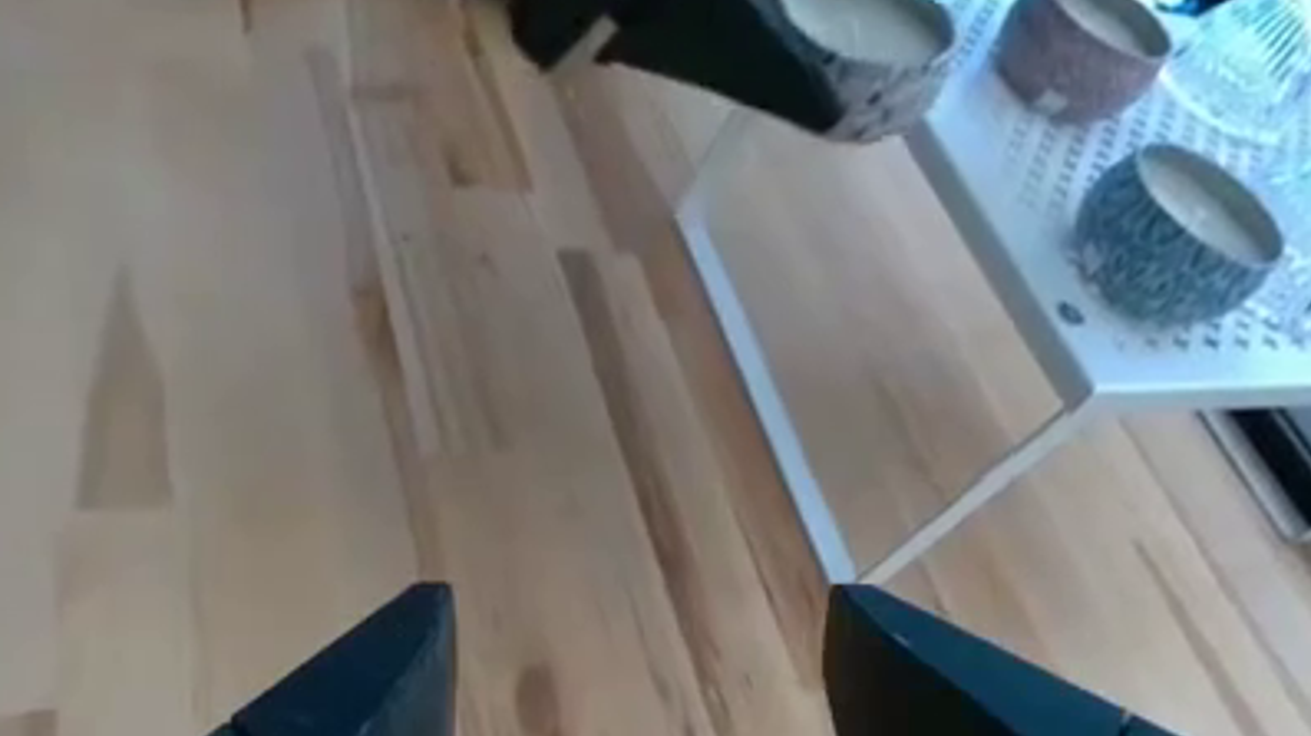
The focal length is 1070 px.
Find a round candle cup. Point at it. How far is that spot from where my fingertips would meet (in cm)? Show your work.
Where the fingertips would meet: pixel (664, 623), depth ≈ 10.9 cm
Round candle cup: pixel (1180, 242), depth ≈ 33.7 cm
Forward = object depth - fingertip depth = 33.7 - 10.9 = 22.8 cm
Right of the fingertips ≈ 18.5 cm
Down from the fingertips ≈ -8.1 cm
Distance = √(forward² + right² + down²) = √(22.8² + 18.5² + (-8.1)²) = 30.5 cm
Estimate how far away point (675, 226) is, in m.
0.561
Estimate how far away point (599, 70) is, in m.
0.620
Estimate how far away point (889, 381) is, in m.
0.545
